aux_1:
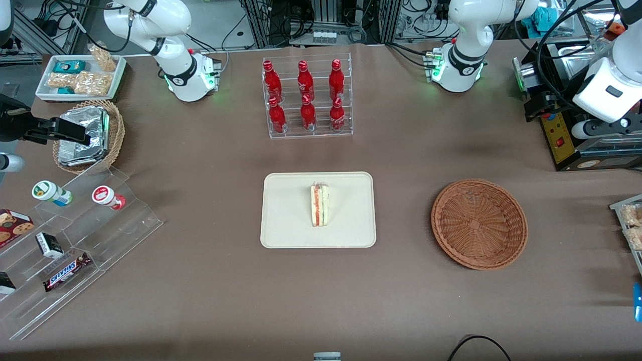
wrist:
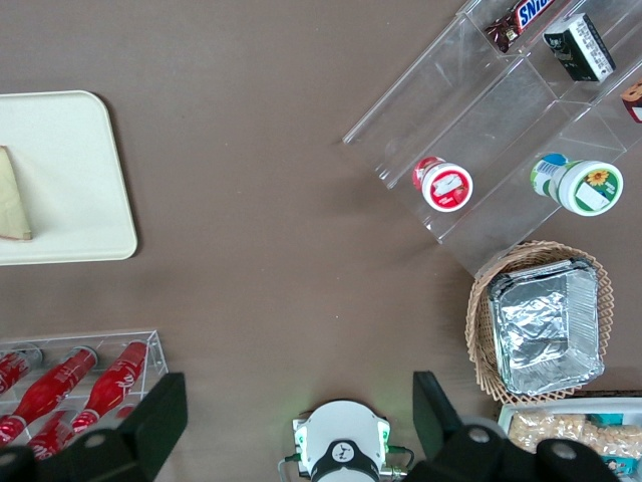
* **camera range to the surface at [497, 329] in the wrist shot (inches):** 23.8
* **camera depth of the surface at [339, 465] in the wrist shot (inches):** 26.3
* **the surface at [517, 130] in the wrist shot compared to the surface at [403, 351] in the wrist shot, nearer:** surface at [517, 130] in the wrist shot
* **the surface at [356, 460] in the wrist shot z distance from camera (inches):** 26.6
